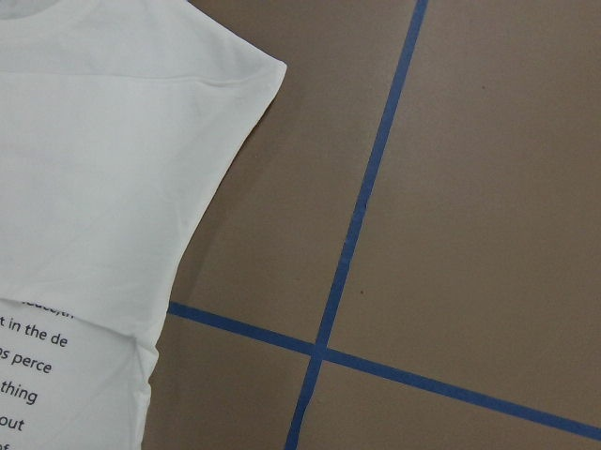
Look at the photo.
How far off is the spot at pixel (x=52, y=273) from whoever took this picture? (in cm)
35.2 cm.
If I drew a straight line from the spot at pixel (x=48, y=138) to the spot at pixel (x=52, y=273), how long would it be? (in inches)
Just about 4.5 in.
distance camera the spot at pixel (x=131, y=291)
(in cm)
Close to 35.1 cm.
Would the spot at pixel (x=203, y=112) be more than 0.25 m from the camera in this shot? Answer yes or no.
yes
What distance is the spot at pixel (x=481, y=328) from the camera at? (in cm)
It's 36.2 cm away.
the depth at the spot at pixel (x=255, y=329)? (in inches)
Roughly 14.0 in from the viewpoint.
